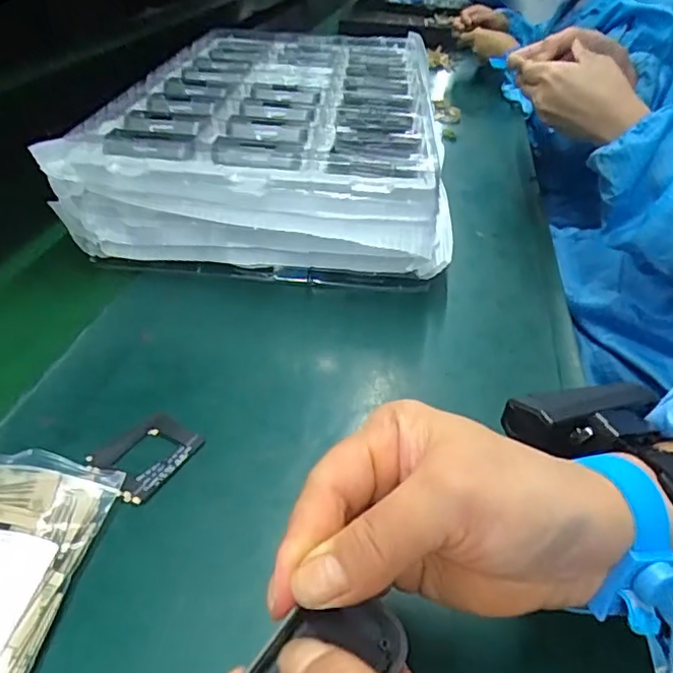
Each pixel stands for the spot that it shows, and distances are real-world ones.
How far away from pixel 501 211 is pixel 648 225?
15.2 centimetres

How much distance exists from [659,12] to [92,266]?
895 mm

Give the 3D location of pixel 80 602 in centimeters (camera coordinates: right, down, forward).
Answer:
(-11.4, 11.9, 25.3)

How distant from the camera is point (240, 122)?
0.52 metres

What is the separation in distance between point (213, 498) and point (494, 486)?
0.17m

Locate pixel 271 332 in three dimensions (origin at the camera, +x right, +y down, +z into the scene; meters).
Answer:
(-0.051, -0.003, 0.447)

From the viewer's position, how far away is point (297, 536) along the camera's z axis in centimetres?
18.9

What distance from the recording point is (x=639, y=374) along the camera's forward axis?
63.3 cm

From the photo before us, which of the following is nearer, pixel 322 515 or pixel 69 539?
pixel 322 515

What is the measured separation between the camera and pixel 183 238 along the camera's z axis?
461mm

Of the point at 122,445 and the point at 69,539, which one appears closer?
the point at 69,539

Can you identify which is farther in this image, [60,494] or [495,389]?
[495,389]

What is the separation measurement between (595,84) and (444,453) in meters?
0.49

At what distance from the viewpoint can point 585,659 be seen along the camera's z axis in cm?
24.8

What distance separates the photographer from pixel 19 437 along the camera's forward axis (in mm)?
321

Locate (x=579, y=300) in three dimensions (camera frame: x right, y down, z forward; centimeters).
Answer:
(27.7, -4.1, 64.3)

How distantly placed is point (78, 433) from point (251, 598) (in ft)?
0.48

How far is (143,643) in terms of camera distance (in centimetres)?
24.8

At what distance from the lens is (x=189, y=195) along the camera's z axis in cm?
44.4

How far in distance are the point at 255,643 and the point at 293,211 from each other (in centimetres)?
30.0

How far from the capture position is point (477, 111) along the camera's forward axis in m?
0.93

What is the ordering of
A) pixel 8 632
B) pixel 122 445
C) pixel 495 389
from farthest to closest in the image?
pixel 495 389
pixel 122 445
pixel 8 632

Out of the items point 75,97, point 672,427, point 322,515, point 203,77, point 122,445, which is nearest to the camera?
point 322,515
